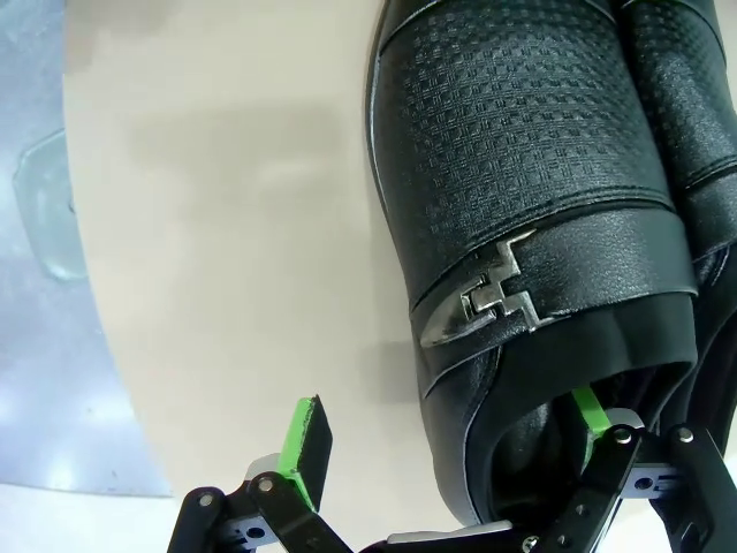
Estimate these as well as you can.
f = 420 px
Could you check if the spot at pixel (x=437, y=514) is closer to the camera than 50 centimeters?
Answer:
Yes.
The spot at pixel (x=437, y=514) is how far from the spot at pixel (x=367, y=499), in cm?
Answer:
5.1 centimeters
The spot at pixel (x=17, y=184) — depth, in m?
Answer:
Approximately 0.844 meters.
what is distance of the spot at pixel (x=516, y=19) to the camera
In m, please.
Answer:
Looks like 0.099 meters.
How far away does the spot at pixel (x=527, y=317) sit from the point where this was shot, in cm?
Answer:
Estimated at 9.3 centimeters.
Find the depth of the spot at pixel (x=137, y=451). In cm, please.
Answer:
The spot at pixel (x=137, y=451) sits about 121.6 centimeters away.
